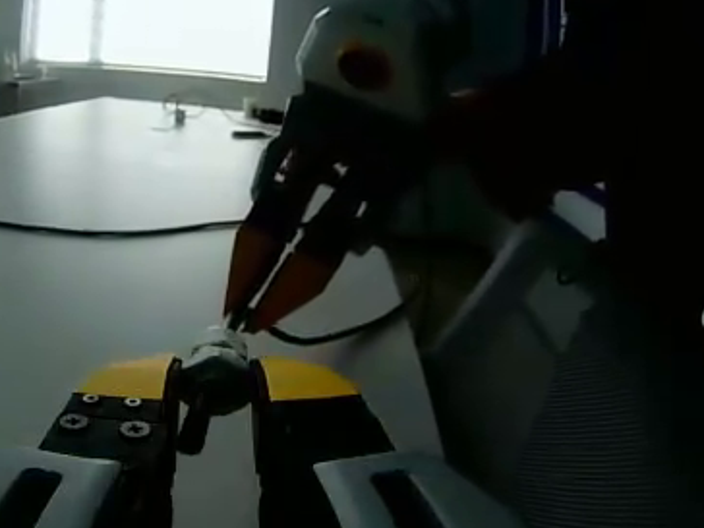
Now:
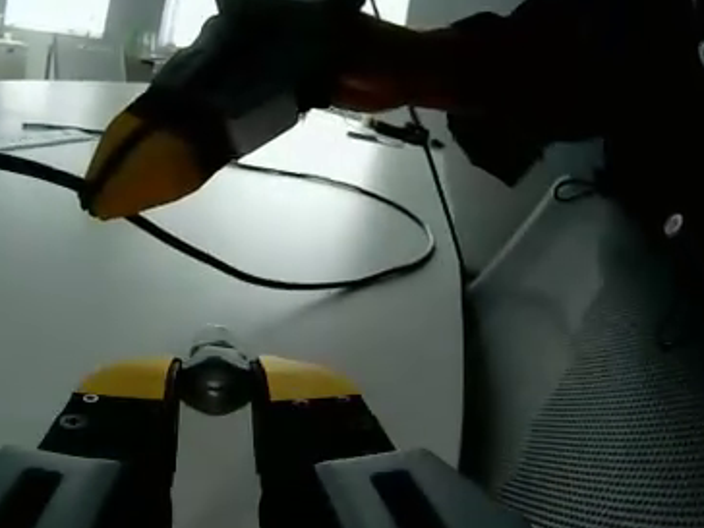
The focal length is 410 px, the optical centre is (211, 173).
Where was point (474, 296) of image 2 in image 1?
[433, 365]
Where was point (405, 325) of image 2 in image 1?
hidden
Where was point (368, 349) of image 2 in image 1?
hidden
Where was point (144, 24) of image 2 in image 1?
[3, 43]
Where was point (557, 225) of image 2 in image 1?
[525, 280]
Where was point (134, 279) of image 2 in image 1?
hidden
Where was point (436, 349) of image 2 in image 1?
hidden
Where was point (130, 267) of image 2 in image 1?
hidden
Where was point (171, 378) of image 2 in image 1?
on the gripper
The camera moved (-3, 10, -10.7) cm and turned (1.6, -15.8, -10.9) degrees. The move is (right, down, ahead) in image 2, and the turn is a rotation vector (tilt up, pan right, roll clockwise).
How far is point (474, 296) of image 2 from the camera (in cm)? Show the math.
Match in image 1: (433, 365)
Lens distortion: too large to triangulate
Depth by eye ≈ 34.6 cm
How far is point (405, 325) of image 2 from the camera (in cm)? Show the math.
Match in image 1: hidden, so can't triangulate
Depth by eye ≈ 29.4 cm
